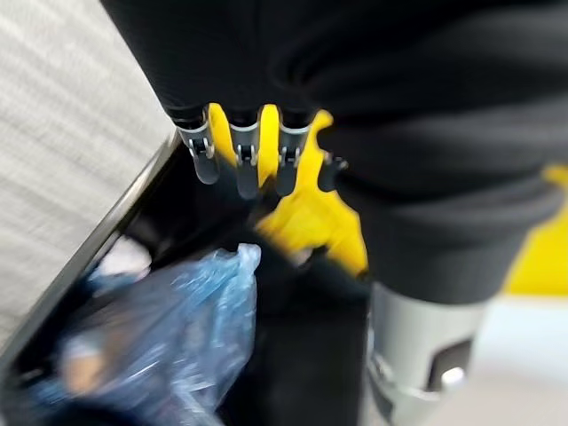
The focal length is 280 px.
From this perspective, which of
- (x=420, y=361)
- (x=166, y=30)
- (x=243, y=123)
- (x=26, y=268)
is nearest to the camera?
(x=166, y=30)

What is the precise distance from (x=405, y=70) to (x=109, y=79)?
77.4 cm

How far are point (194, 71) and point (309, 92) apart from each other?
0.036 meters

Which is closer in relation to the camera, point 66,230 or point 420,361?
point 420,361

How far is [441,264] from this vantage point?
0.068 m

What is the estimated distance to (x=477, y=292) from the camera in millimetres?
71

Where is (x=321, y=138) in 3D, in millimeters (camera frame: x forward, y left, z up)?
(73, -8, 24)

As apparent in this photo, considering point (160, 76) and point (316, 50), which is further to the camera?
point (160, 76)

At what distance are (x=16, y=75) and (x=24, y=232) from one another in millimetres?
299

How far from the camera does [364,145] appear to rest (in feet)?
0.201

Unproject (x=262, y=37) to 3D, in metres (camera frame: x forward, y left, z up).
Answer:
(0.060, 0.006, 0.041)

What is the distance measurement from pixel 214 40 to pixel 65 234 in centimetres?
60.4

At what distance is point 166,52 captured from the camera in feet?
0.236

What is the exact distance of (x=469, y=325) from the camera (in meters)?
0.082

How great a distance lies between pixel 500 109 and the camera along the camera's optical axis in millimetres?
49

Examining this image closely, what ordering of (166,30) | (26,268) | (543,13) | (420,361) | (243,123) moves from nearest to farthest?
(543,13), (166,30), (420,361), (243,123), (26,268)

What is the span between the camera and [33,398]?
0.143m

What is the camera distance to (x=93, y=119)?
0.584 metres

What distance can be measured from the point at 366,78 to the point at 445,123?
17 millimetres

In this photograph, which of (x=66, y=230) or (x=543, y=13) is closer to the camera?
(x=543, y=13)

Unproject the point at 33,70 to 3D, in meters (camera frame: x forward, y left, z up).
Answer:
(0.533, 0.497, 0.307)

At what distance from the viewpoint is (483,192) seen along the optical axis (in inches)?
2.26

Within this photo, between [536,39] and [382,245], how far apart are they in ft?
0.159
